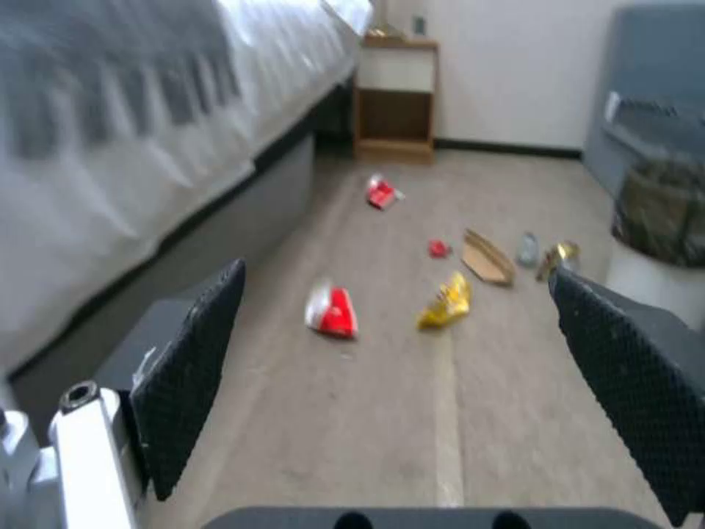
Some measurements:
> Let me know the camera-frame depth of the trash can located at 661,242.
approx. 30.1 inches
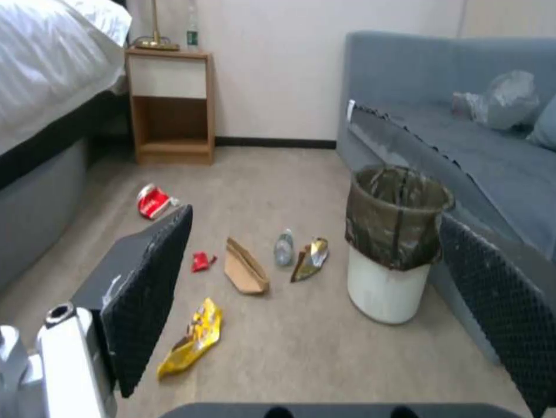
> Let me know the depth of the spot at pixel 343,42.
approx. 69.3 inches
